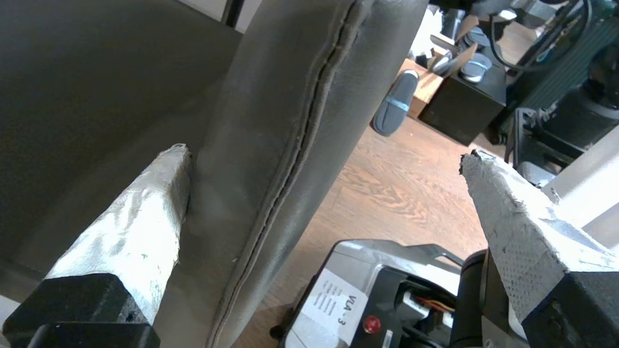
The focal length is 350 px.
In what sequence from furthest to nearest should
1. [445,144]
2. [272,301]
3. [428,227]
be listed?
1. [445,144]
2. [428,227]
3. [272,301]

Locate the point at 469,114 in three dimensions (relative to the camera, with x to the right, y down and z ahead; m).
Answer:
(0.687, -0.257, 1.522)

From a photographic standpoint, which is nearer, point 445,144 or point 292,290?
point 292,290

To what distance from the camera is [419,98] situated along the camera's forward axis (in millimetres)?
1466

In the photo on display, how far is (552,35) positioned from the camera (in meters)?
1.386

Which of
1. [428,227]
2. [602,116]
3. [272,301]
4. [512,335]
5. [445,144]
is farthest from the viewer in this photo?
[445,144]

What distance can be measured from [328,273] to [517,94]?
1291 mm

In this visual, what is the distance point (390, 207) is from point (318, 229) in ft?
0.977

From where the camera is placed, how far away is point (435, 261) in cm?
78.0

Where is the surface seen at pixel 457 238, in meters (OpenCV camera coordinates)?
(0.500, 0.218, 1.184)

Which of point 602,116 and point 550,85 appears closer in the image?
point 602,116

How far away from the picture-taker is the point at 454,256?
811 mm

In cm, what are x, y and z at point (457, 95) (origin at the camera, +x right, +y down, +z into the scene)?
(62.6, -33.3, 149.2)

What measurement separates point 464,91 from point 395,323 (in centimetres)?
114.0

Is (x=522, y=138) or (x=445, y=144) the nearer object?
(x=522, y=138)

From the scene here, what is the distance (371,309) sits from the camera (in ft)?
2.128

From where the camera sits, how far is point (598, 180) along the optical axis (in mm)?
359

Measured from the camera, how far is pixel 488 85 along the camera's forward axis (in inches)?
58.91

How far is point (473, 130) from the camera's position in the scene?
155.5cm

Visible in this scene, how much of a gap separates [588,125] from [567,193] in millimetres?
244

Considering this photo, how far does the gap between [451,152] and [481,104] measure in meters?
0.228

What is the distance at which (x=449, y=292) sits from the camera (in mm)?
740

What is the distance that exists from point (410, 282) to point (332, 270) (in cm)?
17.7
